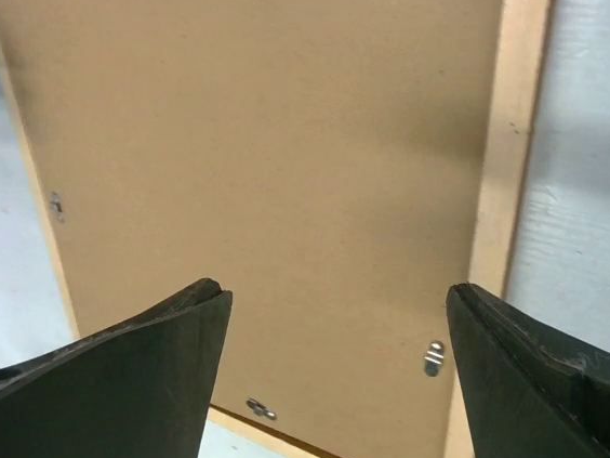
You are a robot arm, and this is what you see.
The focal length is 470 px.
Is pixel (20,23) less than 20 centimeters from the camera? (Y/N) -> N
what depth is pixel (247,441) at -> about 37.2 centimeters
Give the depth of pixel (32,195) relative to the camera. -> about 39.8 centimeters
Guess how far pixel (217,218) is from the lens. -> about 29.3 centimeters
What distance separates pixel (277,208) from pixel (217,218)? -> about 4.8 centimeters
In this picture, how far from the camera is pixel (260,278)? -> about 29.2 centimeters
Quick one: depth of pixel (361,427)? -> about 29.3 centimeters
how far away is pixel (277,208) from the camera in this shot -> about 26.4 centimeters
